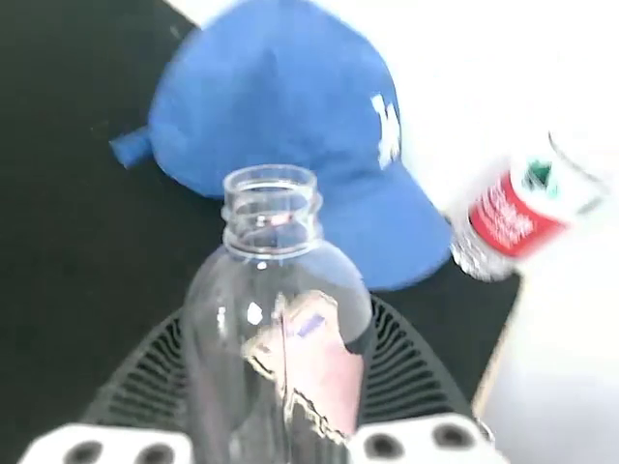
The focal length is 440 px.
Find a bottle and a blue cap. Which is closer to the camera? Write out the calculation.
Bottle: pixel (551, 188), depth ≈ 31.2 cm
Blue cap: pixel (278, 84), depth ≈ 25.2 cm
Depths: 25.2 < 31.2
Answer: blue cap
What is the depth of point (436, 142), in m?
0.400
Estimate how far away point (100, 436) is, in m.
0.075
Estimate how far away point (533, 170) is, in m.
0.313
